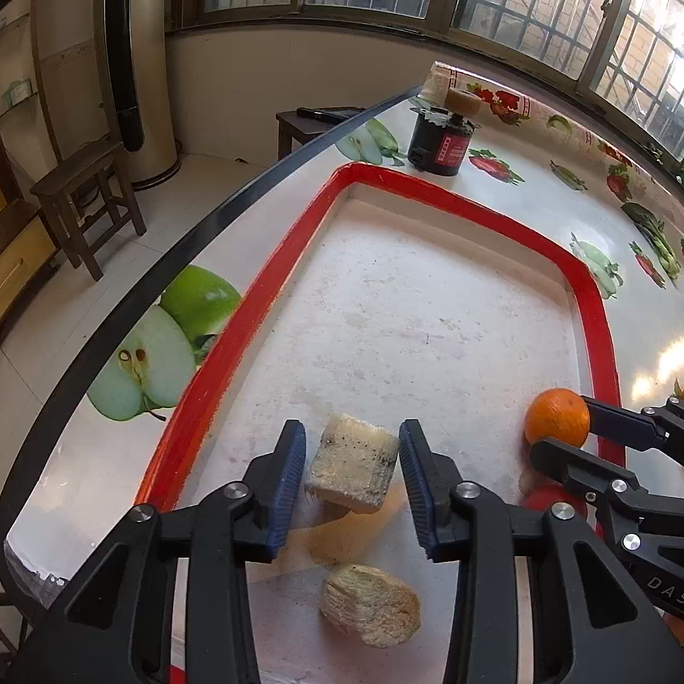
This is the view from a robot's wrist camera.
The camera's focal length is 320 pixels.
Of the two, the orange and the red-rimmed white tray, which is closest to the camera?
The orange.
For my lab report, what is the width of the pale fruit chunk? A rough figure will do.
27 mm.
